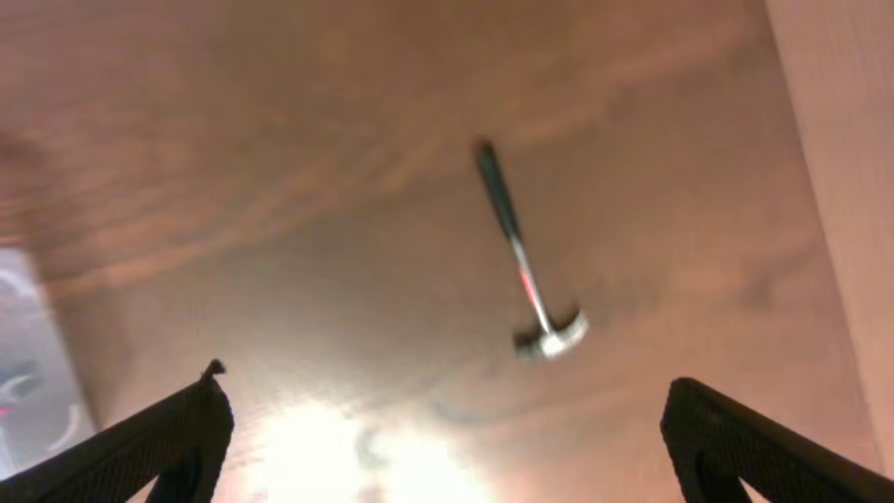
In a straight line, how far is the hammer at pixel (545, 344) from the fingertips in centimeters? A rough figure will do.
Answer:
31
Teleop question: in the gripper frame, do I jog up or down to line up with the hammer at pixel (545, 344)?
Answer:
down
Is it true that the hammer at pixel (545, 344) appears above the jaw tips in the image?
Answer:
yes
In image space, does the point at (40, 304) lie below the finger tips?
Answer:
no
